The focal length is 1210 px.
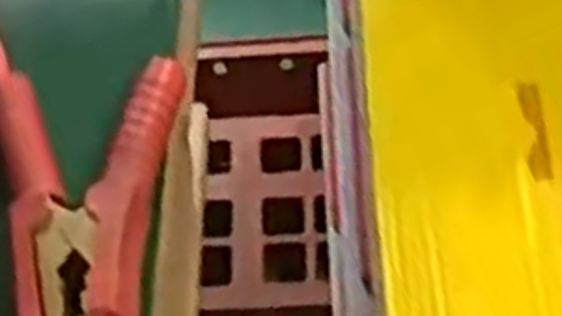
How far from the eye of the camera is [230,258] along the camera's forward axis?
1.269 metres

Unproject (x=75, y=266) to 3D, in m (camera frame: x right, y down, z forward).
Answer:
(-0.082, 0.043, 0.480)

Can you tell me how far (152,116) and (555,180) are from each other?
0.568 feet

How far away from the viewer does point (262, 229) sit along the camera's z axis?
1281mm

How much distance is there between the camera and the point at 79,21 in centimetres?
59.1

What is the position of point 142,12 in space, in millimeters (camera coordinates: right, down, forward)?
(-68, -72, 594)

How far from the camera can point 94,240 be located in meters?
0.480

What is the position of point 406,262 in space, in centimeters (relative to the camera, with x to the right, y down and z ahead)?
(4.9, 4.1, 48.1)

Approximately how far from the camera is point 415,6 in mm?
548

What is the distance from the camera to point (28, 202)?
496 mm

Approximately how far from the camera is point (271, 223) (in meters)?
1.286

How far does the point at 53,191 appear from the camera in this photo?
50.1cm

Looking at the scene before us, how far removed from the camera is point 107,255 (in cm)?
47.4

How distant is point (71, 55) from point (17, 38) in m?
0.028

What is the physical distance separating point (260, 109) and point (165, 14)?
786mm

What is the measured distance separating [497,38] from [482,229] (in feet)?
0.320
